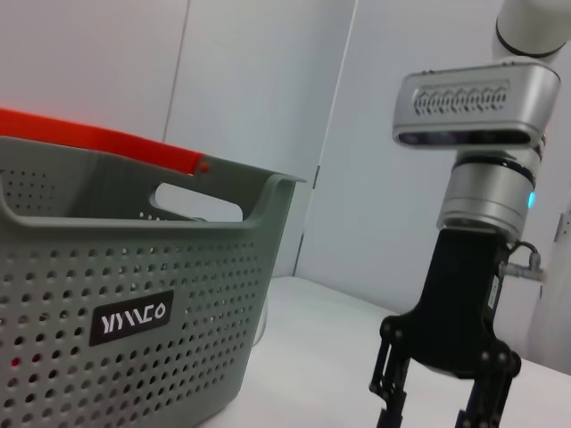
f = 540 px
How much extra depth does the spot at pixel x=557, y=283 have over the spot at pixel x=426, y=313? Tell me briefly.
Roughly 479 mm.

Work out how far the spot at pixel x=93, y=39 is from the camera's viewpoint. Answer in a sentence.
That's 523 mm.

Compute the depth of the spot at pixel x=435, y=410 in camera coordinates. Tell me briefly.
535 mm from the camera.

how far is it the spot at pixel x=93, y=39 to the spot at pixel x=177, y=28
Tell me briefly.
roughly 112 mm

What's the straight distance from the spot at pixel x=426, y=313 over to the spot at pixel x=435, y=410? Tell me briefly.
Straight line: 256 mm.

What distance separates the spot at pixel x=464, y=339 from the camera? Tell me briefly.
Close to 307 mm.

